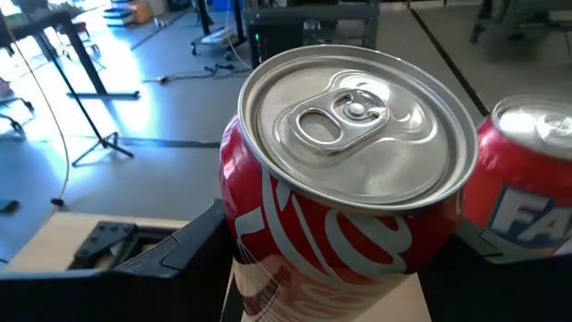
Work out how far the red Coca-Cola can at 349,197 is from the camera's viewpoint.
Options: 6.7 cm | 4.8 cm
6.7 cm
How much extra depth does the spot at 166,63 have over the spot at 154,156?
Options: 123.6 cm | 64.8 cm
123.6 cm
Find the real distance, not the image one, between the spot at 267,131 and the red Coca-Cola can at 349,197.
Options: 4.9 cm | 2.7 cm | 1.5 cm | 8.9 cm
2.7 cm
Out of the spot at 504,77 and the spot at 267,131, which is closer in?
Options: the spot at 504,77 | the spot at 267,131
the spot at 267,131
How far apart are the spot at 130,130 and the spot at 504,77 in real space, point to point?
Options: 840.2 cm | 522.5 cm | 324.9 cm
324.9 cm
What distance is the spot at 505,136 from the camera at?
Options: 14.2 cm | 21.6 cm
14.2 cm
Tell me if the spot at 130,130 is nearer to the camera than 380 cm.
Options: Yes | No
Yes
